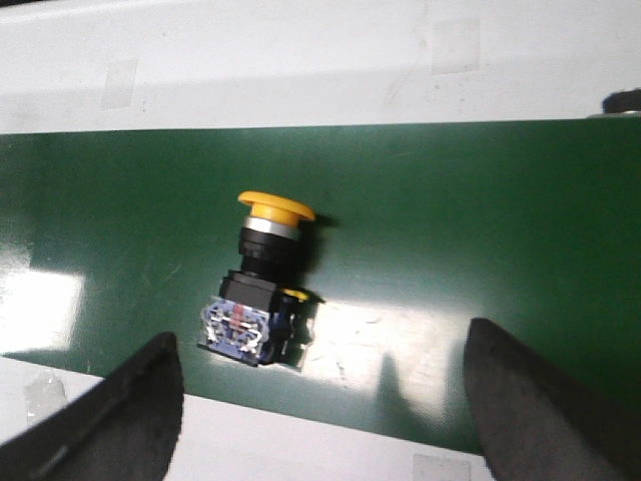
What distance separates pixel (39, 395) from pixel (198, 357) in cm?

I get 19cm.

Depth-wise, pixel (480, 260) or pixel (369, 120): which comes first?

Pixel (480, 260) is in front.

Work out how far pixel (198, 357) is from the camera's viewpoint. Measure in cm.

Roughly 26cm.

